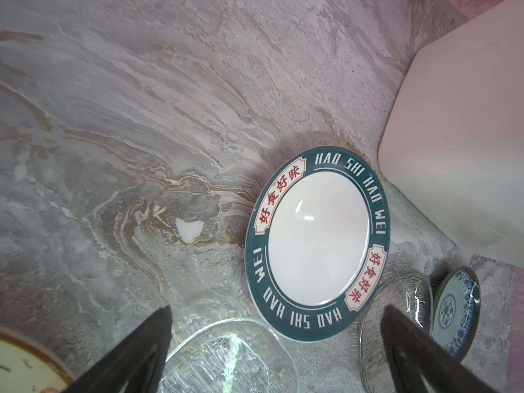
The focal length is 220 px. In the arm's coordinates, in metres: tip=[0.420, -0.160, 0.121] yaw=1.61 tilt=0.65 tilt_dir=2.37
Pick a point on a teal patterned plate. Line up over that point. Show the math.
Teal patterned plate: at (456, 312)
Where the gripper would land: (217, 252)
Error right in the image: about 0.406 m
Error up in the image: about -0.156 m
Image right, in the arm's axes = (cos(yaw), sin(yaw)) = (cos(1.61), sin(1.61)) = (-0.039, 0.999)
Image up, in the arm's axes = (-sin(yaw), cos(yaw)) = (-0.999, -0.039)
Move = error right * image right + error up * image up = 0.406 * (-0.039, 0.999) + (-0.156) * (-0.999, -0.039) = (0.140, 0.412) m
Target = tip + move = (0.420, -0.160) + (0.140, 0.412) = (0.560, 0.252) m
Distance to move = sqrt(0.140^2 + 0.412^2) = 0.435 m
Lined up before moving (within 0.02 m)? 0.435 >= 0.02, so no
